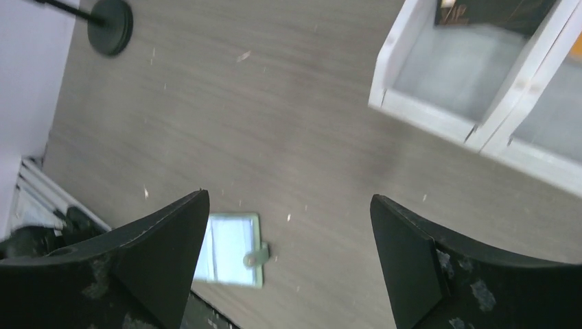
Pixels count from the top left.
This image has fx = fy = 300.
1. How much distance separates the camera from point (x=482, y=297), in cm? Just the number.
6.2
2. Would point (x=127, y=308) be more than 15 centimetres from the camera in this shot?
no
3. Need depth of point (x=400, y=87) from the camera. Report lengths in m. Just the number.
0.340
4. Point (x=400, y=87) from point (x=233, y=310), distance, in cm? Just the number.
39.1
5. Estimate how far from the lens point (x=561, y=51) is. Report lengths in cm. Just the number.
22.2
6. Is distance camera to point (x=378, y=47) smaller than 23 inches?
yes
